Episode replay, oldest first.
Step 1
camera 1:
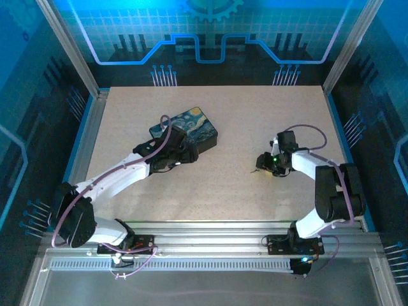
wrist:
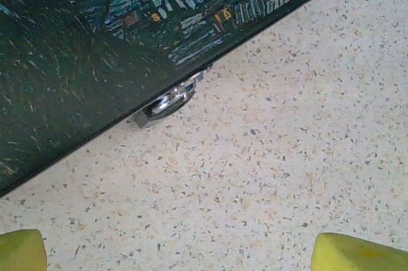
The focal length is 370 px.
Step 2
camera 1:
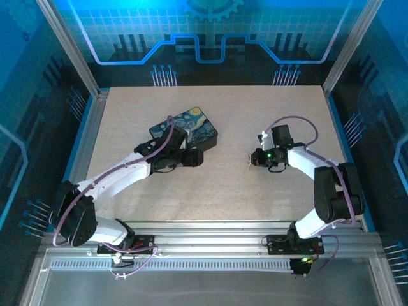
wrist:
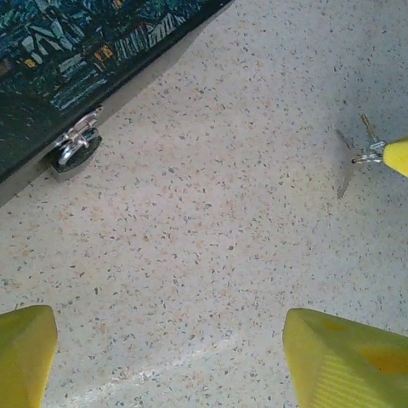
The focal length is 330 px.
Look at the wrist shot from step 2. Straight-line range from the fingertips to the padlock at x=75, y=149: 102 millimetres.
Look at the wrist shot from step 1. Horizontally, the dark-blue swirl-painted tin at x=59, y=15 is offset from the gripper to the left.
